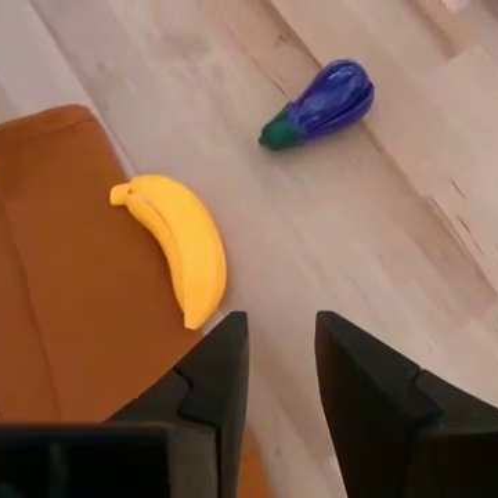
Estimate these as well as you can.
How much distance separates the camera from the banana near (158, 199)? Roughly 255 mm
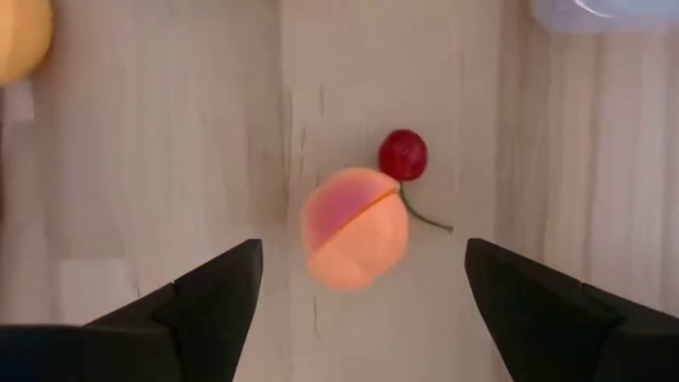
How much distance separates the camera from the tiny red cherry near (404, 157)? Roughly 166 mm
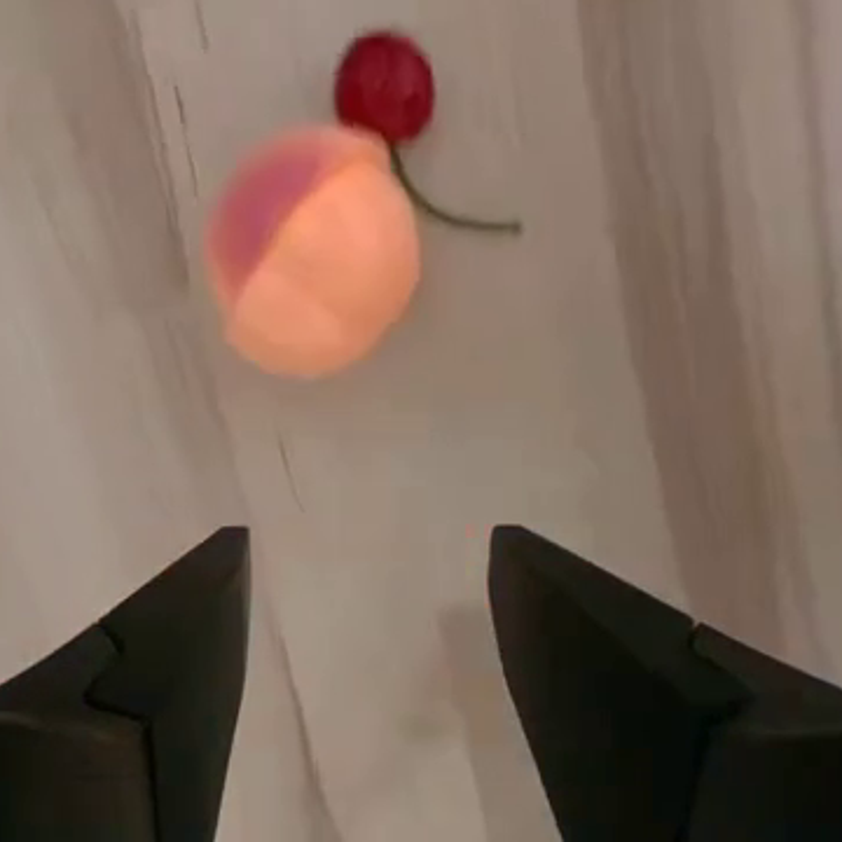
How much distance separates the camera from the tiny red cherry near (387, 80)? Roughly 175 mm
